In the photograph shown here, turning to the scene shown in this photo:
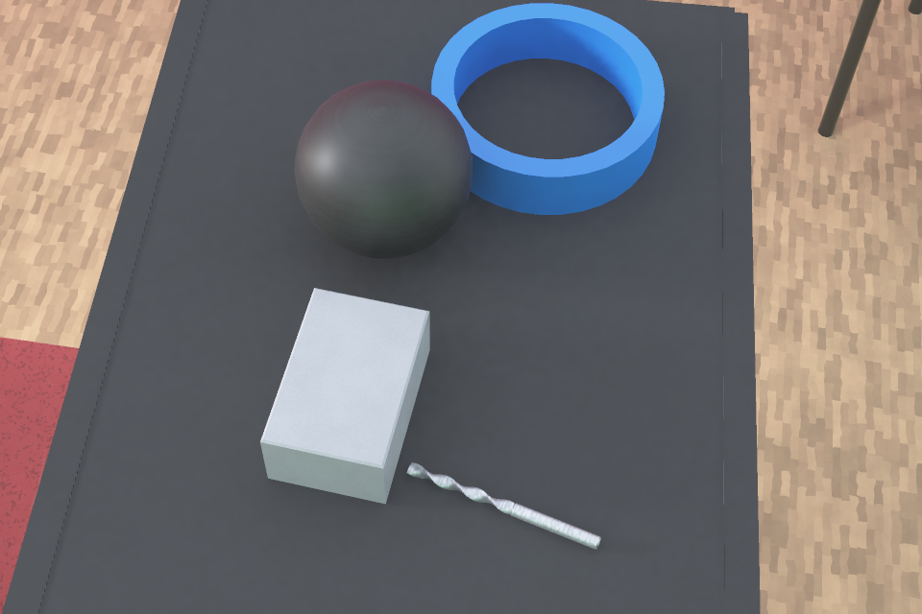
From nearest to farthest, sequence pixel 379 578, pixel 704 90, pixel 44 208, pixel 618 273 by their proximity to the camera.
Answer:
1. pixel 379 578
2. pixel 618 273
3. pixel 704 90
4. pixel 44 208

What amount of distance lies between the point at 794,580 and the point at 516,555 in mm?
1694

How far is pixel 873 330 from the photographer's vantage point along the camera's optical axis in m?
2.323

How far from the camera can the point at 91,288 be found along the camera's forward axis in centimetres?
234.2

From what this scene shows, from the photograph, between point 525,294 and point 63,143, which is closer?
point 525,294

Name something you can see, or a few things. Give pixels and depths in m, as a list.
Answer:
- ball (383,169): 0.498 m

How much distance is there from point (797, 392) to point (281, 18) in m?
1.766

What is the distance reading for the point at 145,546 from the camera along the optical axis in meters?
0.482

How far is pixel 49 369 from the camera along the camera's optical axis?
3.935 feet

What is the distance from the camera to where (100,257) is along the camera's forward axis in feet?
7.798

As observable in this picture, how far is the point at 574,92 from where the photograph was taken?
59.9 cm

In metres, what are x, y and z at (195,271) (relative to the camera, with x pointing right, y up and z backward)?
(-0.102, 0.014, -0.545)

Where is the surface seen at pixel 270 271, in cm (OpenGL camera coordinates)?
(-7.3, 1.4, -54.6)

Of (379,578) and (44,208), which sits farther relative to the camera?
(44,208)

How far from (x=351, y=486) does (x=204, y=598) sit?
6.1 centimetres

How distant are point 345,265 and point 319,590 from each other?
133mm

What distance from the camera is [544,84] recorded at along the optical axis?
1.973ft

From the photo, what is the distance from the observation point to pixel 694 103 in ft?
1.959
